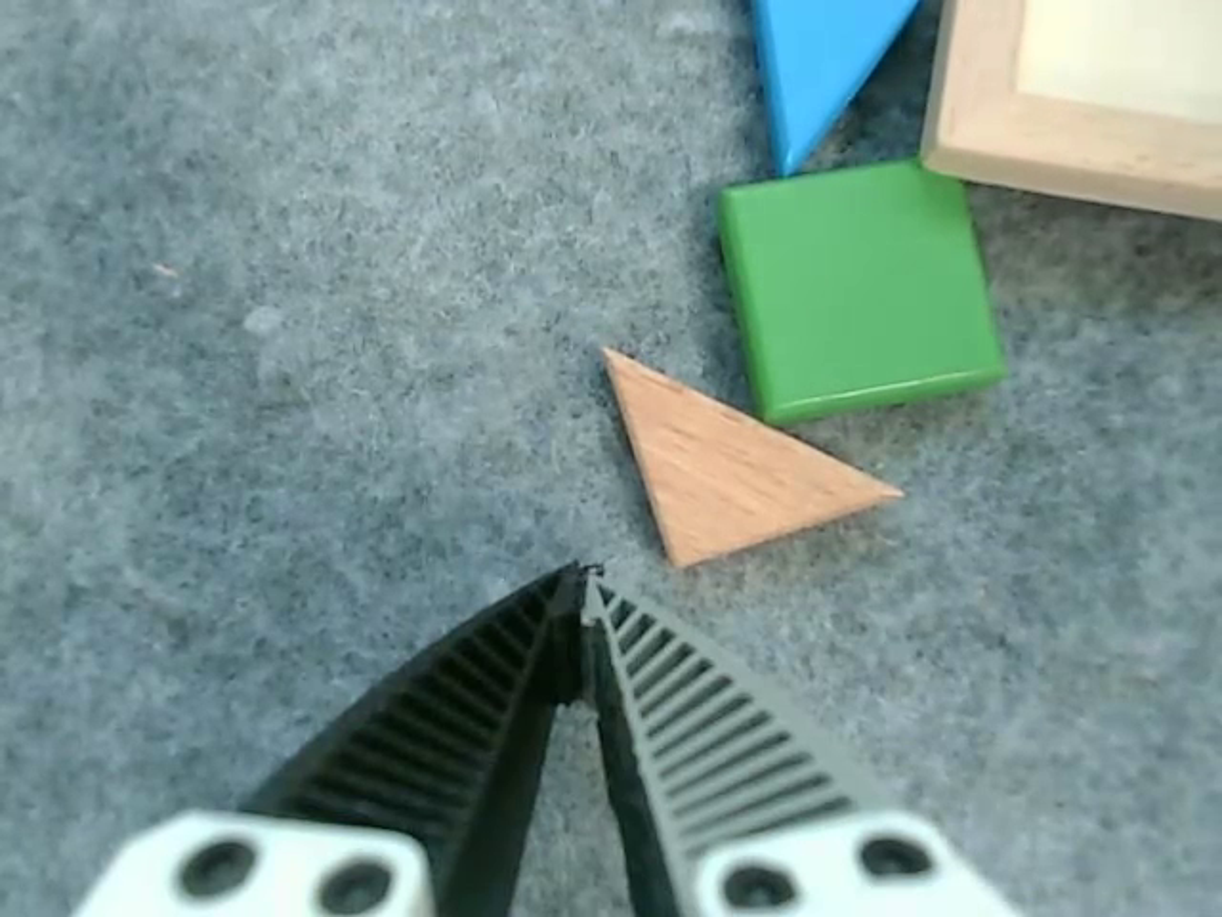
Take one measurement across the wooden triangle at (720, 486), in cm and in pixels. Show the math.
Physical size ≈ 2.4 cm
Edges: (682, 566), (753, 419)
Size in pixels = sqrt((753 - 682)^2 + (566 - 419)^2) = 163 px
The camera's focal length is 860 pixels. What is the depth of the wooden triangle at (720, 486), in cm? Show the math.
Distance from the camera = focal length * physical size / size in pixels = 860 * 2.4 / 163 = 12.7 cm
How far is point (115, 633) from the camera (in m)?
0.14
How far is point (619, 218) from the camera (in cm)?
13.8
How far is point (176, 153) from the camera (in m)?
0.14
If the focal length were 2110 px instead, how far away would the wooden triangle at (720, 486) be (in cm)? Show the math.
Distance from the camera = focal length * physical size / size in pixels = 2110 * 2.4 / 163 = 31.1 cm
